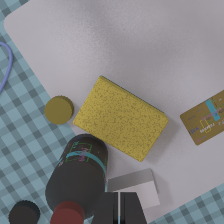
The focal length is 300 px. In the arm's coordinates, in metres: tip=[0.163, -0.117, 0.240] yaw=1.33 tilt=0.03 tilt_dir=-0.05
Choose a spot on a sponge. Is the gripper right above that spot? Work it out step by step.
Sponge: at (121, 119)
Going straight down, the gripper lands at: (118, 108)
Gap right in the picture: about 0.003 m
Gap up in the picture: about -0.015 m
Picture right, in the arm's axes = (cos(yaw), sin(yaw)) = (cos(1.33), sin(1.33)) = (0.238, 0.971)
Picture up, in the arm's axes = (-sin(yaw), cos(yaw)) = (-0.971, 0.238)
Move = gap right * picture right + gap up * picture up = 0.003 * (0.238, 0.971) + (-0.015) * (-0.971, 0.238) = (0.015, -0.001) m
Goal = tip + move = (0.163, -0.117) + (0.015, -0.001) = (0.178, -0.118) m
Length of the move = sqrt(0.015^2 + (-0.001)^2) = 0.015 m
Lined up (within 0.02 m)? 0.015 < 0.02, so yes
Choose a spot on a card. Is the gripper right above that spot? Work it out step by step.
Card: at (214, 115)
Going straight down, the gripper lands at: (118, 108)
Gap right in the picture: about 0.137 m
Gap up in the picture: about -0.020 m
Picture right, in the arm's axes = (cos(yaw), sin(yaw)) = (cos(1.33), sin(1.33)) = (0.238, 0.971)
Picture up, in the arm's axes = (-sin(yaw), cos(yaw)) = (-0.971, 0.238)
Move = gap right * picture right + gap up * picture up = 0.137 * (0.238, 0.971) + (-0.020) * (-0.971, 0.238) = (0.052, 0.128) m
Goal = tip + move = (0.163, -0.117) + (0.052, 0.128) = (0.215, 0.011) m
Length of the move = sqrt(0.052^2 + 0.128^2) = 0.138 m
Lined up (within 0.02 m)? 0.138 >= 0.02, so no
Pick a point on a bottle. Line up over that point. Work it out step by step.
Bottle: at (78, 180)
Going straight down, the gripper lands at: (118, 108)
Gap right in the picture: about -0.041 m
Gap up in the picture: about -0.054 m
Picture right, in the arm's axes = (cos(yaw), sin(yaw)) = (cos(1.33), sin(1.33)) = (0.238, 0.971)
Picture up, in the arm's axes = (-sin(yaw), cos(yaw)) = (-0.971, 0.238)
Move = gap right * picture right + gap up * picture up = -0.041 * (0.238, 0.971) + (-0.054) * (-0.971, 0.238) = (0.043, -0.053) m
Goal = tip + move = (0.163, -0.117) + (0.043, -0.053) = (0.206, -0.170) m
Length of the move = sqrt(0.043^2 + (-0.053)^2) = 0.068 m
Lined up already (within 0.02 m)? 0.068 >= 0.02, so no
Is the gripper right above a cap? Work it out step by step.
Cap: at (59, 109)
Going straight down, the gripper lands at: (118, 108)
Gap right in the picture: about -0.081 m
Gap up in the picture: about -0.006 m
Picture right, in the arm's axes = (cos(yaw), sin(yaw)) = (cos(1.33), sin(1.33)) = (0.238, 0.971)
Picture up, in the arm's axes = (-sin(yaw), cos(yaw)) = (-0.971, 0.238)
Move = gap right * picture right + gap up * picture up = -0.081 * (0.238, 0.971) + (-0.006) * (-0.971, 0.238) = (-0.013, -0.080) m
Goal = tip + move = (0.163, -0.117) + (-0.013, -0.080) = (0.150, -0.197) m
Length of the move = sqrt((-0.013)^2 + (-0.080)^2) = 0.081 m
Lined up (within 0.02 m)? 0.081 >= 0.02, so no
